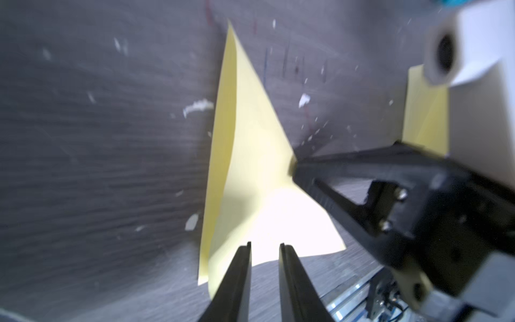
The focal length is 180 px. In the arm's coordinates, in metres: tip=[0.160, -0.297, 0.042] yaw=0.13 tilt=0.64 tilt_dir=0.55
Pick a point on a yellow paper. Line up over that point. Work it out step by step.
Yellow paper: pixel (251, 156)
Where the gripper would land: (236, 230)
Gap right in the image ≈ 0.012 m
Gap up in the image ≈ 0.046 m
Image right, in the arm's axes = (cos(yaw), sin(yaw)) = (cos(0.13), sin(0.13)) = (0.992, 0.130)
Image up, in the arm's axes = (-sin(yaw), cos(yaw)) = (-0.130, 0.992)
Move = gap right × image right + gap up × image up = 0.012 × (0.992, 0.130) + 0.046 × (-0.130, 0.992) = (0.006, 0.047) m
Target = tip + move = (0.160, -0.297) + (0.006, 0.047) = (0.166, -0.250) m
Length of the move = √(0.006² + 0.047²) = 0.047 m
Lined up to begin with (within 0.02 m)? 0.047 ≥ 0.02, so no
